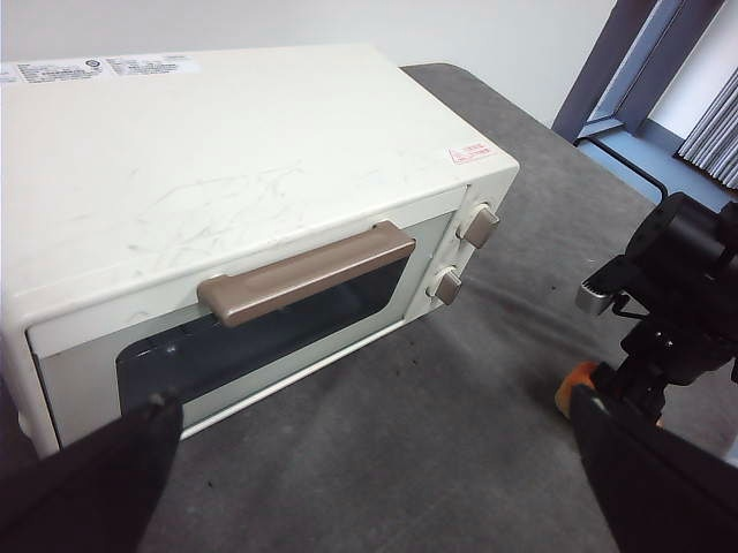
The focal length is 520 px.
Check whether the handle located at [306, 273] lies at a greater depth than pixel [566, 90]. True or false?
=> False.
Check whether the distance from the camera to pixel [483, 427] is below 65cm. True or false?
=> True.
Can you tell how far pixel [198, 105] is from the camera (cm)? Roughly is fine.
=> 36
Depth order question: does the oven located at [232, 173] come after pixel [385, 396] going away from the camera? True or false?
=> False.
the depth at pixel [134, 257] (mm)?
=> 250
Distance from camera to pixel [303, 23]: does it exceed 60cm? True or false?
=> True.
